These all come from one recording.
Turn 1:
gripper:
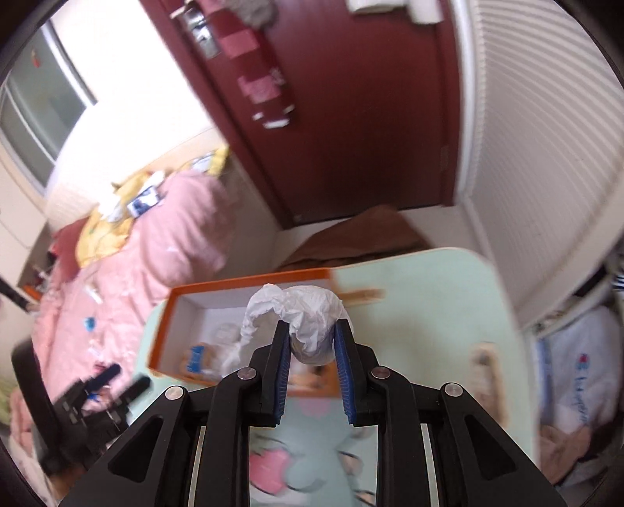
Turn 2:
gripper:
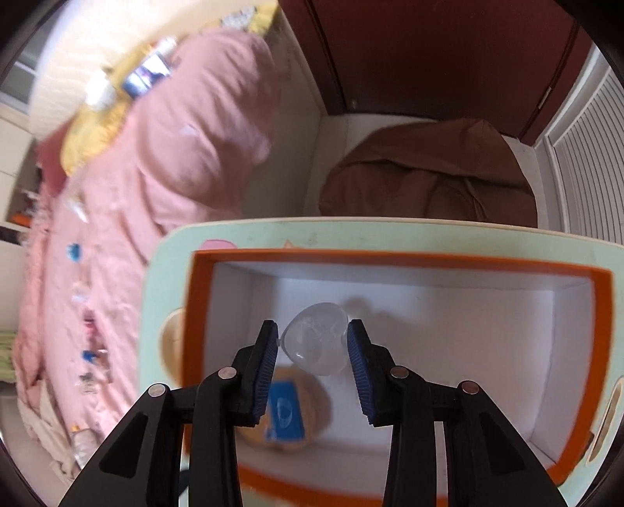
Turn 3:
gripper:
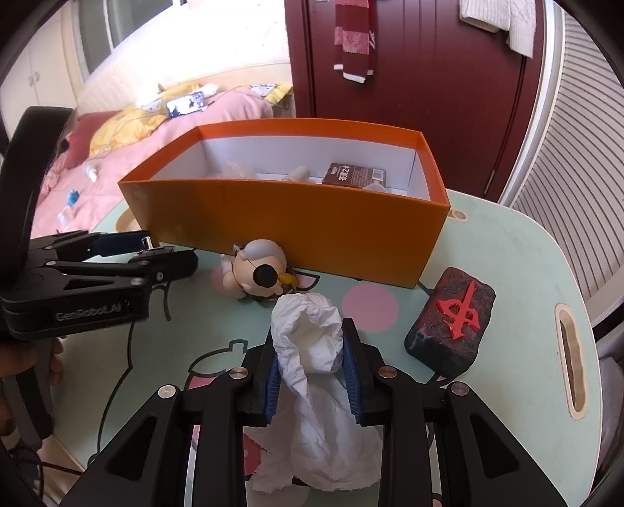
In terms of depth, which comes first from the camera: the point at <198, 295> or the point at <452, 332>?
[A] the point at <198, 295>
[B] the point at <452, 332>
B
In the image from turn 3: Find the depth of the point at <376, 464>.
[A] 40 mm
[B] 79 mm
B
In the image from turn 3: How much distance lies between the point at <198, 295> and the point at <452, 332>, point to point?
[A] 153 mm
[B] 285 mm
A
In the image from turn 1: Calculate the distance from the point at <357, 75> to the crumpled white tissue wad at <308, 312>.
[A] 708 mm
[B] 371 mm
A
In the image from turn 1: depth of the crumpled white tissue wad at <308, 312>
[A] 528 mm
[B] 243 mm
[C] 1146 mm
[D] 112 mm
D
